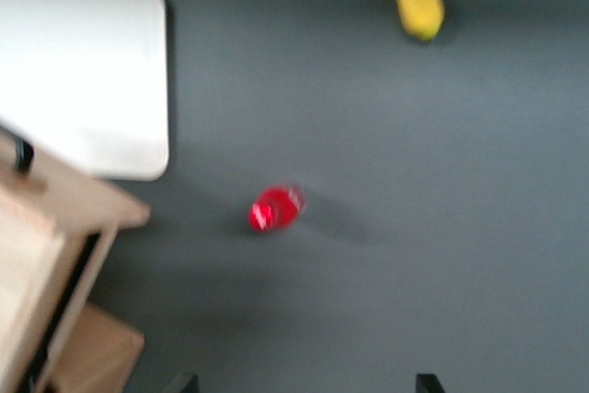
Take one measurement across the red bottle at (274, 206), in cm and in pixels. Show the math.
Actual span ≈ 5.2 cm
Opposite edges: (261, 193), (291, 223)
Apparent span = √((291 − 261)² + (223 − 193)²) = 42 px
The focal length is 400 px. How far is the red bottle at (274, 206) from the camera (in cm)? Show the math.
Depth = focal length × actual span / apparent span = 400 × 5.2 / 42 = 49.5 cm
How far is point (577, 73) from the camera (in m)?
0.541
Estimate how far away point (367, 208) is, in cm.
60.3
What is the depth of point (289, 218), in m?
0.493
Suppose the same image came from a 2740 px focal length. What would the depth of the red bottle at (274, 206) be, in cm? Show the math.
Depth = focal length × actual span / apparent span = 2740 × 5.2 / 42 = 339.2 cm
